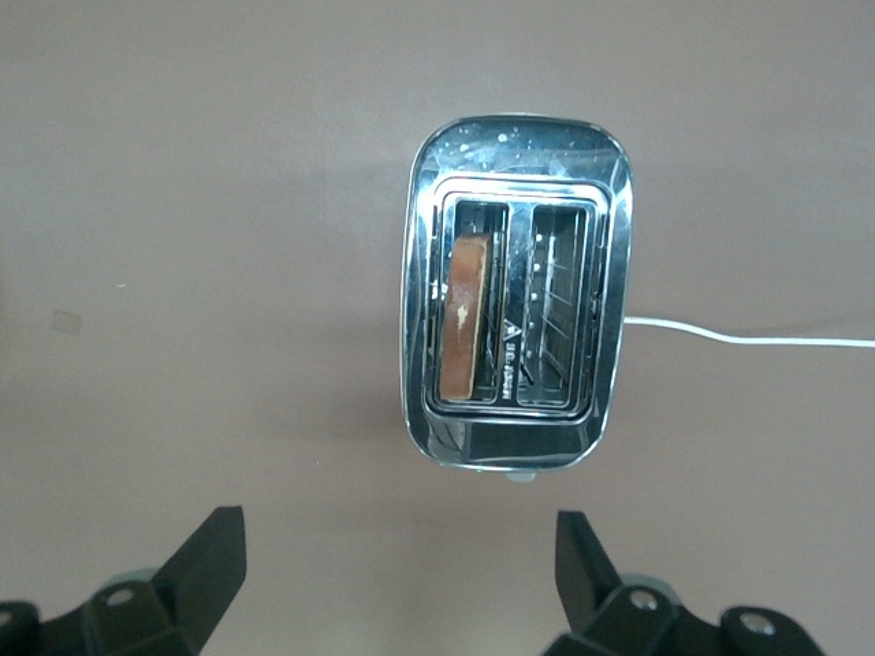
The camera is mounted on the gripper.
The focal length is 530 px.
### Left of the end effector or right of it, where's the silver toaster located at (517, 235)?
For the silver toaster located at (517, 235), it's right.

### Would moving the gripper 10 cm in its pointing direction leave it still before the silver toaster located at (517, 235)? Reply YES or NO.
YES.

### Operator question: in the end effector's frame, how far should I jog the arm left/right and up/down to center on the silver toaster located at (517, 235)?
Shift 6.4 cm right and 10.0 cm up.

